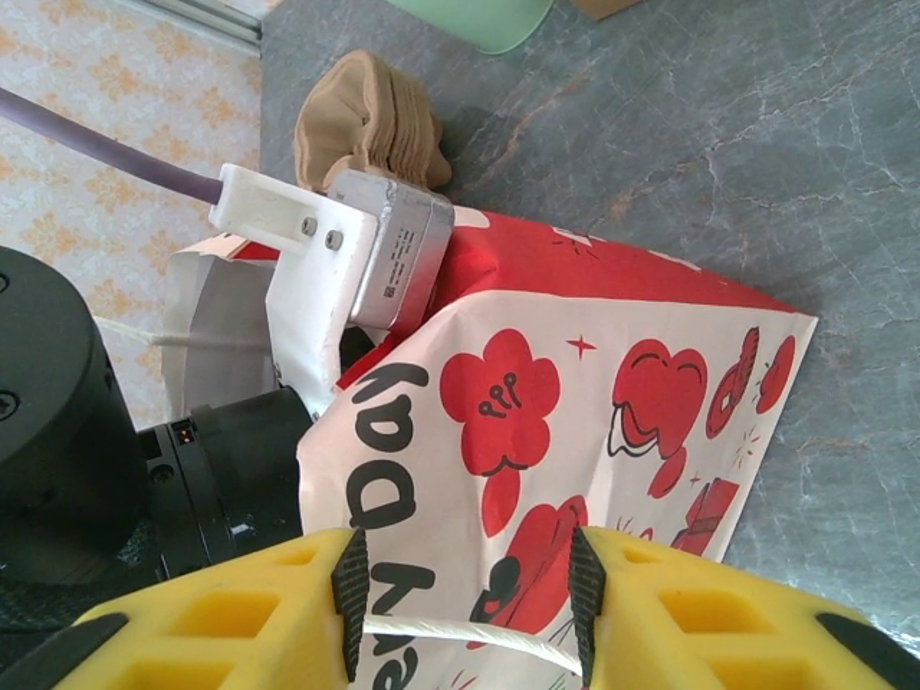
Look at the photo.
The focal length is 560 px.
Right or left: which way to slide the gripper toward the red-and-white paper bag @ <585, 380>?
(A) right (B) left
A

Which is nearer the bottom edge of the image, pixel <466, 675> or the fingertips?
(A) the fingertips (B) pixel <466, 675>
B

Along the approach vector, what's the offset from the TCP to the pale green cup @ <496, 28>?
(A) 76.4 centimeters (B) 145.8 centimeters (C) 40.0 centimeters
C

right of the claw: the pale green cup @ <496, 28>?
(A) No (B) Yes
B

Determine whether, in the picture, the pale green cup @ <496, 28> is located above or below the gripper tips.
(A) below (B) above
B

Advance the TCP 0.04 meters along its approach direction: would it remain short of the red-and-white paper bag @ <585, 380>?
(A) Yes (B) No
A

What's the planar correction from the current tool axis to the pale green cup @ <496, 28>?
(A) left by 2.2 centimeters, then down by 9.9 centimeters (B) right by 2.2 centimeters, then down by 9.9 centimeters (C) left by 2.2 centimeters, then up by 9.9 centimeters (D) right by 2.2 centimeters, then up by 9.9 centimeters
D

